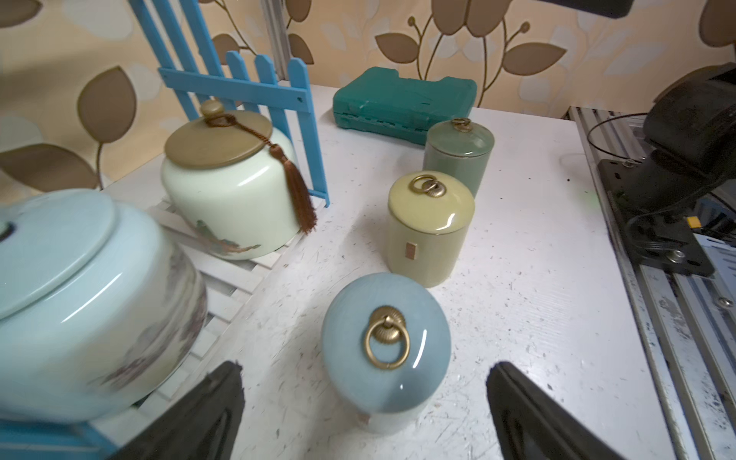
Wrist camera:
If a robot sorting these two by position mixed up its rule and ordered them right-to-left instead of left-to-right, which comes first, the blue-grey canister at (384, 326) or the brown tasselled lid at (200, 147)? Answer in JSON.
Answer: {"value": "the blue-grey canister"}
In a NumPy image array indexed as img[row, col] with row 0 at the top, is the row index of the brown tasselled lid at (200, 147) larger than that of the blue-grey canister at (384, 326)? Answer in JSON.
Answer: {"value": "no"}
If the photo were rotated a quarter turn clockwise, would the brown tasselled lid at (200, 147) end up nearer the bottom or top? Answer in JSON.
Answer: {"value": "top"}
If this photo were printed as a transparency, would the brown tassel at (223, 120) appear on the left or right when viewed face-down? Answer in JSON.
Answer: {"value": "right"}
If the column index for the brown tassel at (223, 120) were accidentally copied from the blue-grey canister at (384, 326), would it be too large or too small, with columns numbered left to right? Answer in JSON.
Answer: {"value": "too large"}
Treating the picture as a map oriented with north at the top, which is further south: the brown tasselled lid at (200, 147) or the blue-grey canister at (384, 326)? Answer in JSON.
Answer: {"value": "the blue-grey canister"}
